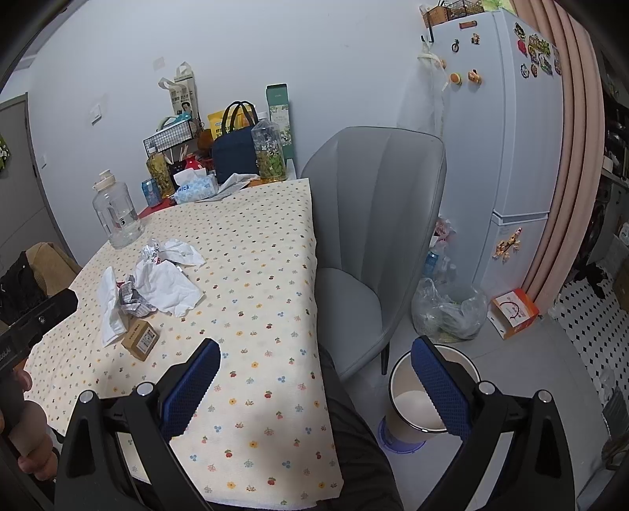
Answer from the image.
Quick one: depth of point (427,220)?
About 42.9cm.

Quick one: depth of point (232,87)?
About 82.1cm.

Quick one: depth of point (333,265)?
About 81.9cm.

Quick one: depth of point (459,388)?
About 6.6cm.

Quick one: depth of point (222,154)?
About 71.9cm.

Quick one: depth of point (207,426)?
About 18.1cm.

